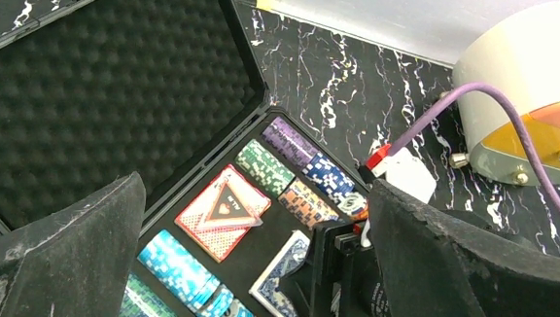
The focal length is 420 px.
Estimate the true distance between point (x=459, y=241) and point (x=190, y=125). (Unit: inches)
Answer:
16.4 inches
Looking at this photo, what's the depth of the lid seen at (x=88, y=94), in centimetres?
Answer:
38.6 centimetres
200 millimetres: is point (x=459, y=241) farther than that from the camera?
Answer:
No
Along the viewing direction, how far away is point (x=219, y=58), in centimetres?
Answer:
49.9 centimetres
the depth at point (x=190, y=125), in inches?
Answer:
18.8 inches
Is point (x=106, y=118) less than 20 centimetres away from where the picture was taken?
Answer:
No
